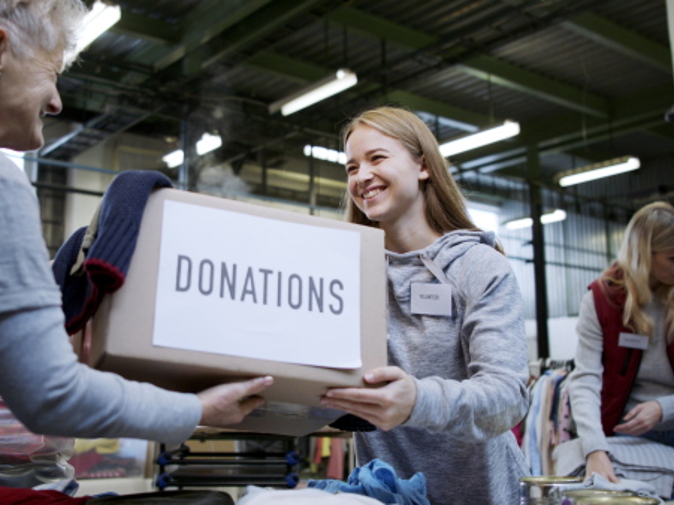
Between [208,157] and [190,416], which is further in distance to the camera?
[208,157]

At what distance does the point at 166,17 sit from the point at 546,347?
4.76 meters

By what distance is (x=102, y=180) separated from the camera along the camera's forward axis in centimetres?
744

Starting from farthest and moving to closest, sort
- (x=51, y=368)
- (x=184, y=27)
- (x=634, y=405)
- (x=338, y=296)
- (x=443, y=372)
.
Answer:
(x=184, y=27) > (x=634, y=405) > (x=443, y=372) > (x=338, y=296) > (x=51, y=368)

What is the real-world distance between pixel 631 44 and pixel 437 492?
821 cm

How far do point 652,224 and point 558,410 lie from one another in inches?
64.2

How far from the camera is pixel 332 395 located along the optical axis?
0.92 metres

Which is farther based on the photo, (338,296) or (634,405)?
(634,405)

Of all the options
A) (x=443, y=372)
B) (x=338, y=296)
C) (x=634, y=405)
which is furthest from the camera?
(x=634, y=405)

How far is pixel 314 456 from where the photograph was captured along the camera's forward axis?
7.99 m

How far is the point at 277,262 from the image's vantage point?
2.96 ft

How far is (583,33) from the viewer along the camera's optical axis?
8.21m

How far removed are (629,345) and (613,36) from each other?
6552mm

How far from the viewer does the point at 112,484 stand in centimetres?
369

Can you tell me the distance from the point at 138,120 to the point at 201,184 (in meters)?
0.94

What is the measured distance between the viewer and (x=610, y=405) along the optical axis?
8.50 feet

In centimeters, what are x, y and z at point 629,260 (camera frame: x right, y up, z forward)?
(102, -3, 269)

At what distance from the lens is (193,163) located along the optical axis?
7.89 m

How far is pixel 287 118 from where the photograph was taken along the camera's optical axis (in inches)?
351

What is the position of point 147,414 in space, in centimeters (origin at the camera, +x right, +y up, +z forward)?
(-19, -17, 77)

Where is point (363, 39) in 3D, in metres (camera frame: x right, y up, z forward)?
(0.29, 2.33, 8.32)

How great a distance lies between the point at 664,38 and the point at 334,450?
5762 mm
